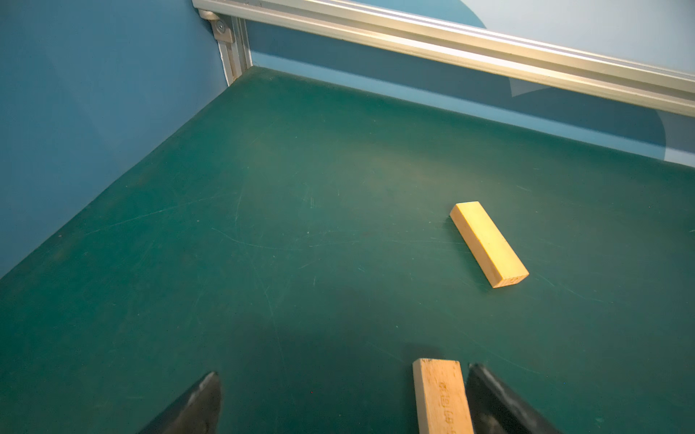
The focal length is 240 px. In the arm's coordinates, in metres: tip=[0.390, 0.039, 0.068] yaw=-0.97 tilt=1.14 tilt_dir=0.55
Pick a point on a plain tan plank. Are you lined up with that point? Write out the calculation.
Plain tan plank: pixel (505, 272)
Spot straight below the gripper: (329, 402)
Gap right in the image ≈ 0.133 m
Gap up in the image ≈ 0.077 m
Image right, in the arm's axes = (cos(yaw), sin(yaw)) = (cos(-0.97), sin(-0.97)) = (0.565, -0.825)
Image up, in the arm's axes = (-sin(yaw), cos(yaw)) = (0.825, 0.565)
Move = gap right * image right + gap up * image up = 0.133 * (0.565, -0.825) + 0.077 * (0.825, 0.565) = (0.139, -0.066) m
New position = tip + move = (0.390, 0.039) + (0.139, -0.066) = (0.529, -0.027) m
Length of the move = sqrt(0.139^2 + (-0.066)^2) = 0.154 m
Lined up (within 0.02 m)? 0.154 >= 0.02, so no
